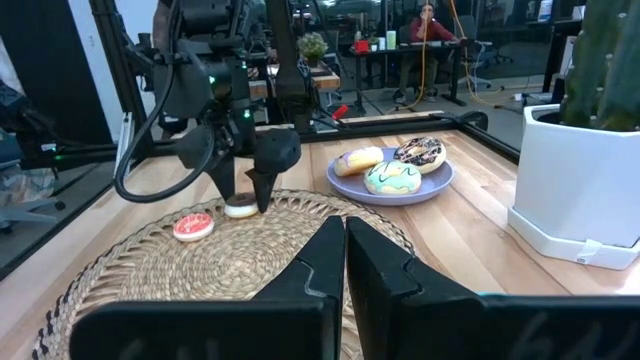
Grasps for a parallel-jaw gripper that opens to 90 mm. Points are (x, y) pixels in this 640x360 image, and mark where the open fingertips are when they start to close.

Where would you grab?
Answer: [[166, 241], [222, 225]]

